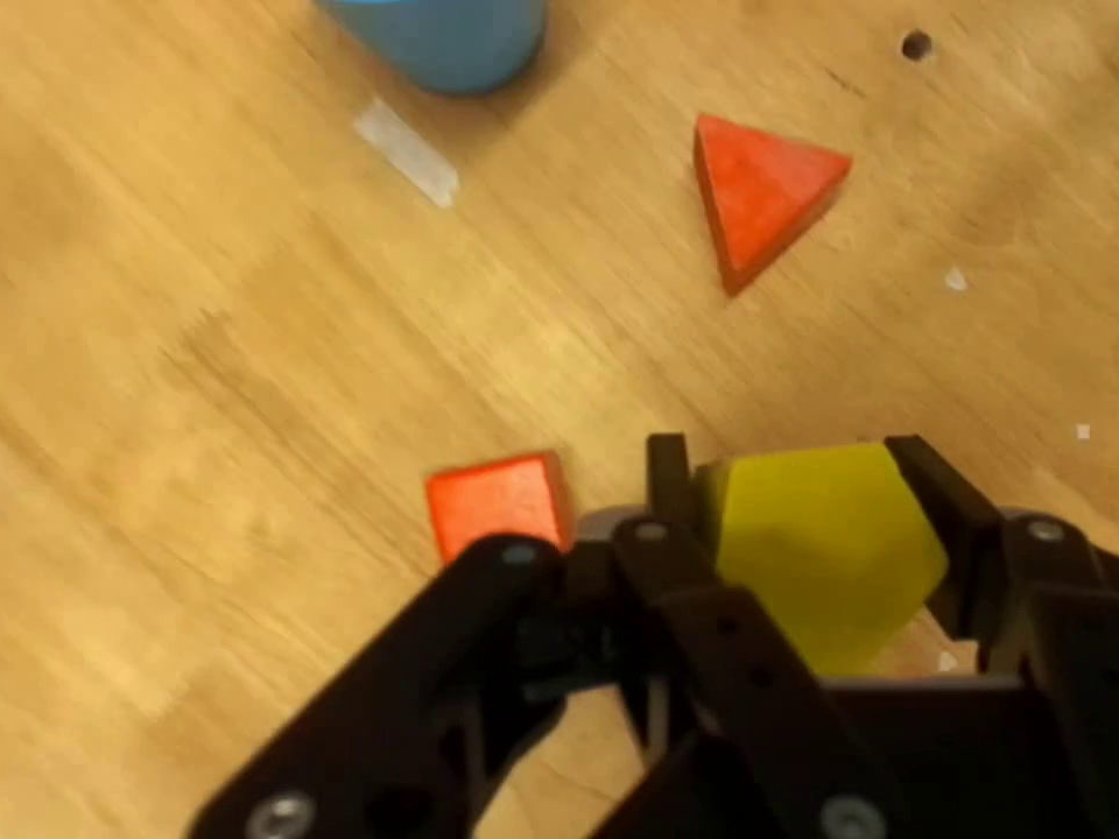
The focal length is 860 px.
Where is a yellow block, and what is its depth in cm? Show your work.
Location: (825, 540)
Opposite edges: (772, 454), (880, 647)
Apparent size = √((880 - 772)² + (647 - 454)²) = 221 px
Actual size ≈ 3.7 cm
Distance from the camera = focal length · actual size / apparent size = 860 · 3.7 / 221 = 14.4 cm
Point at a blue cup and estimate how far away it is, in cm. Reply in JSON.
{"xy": [458, 44], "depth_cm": 23.9}
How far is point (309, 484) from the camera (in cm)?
28.3
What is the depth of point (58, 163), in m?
0.289
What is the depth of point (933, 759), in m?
0.085
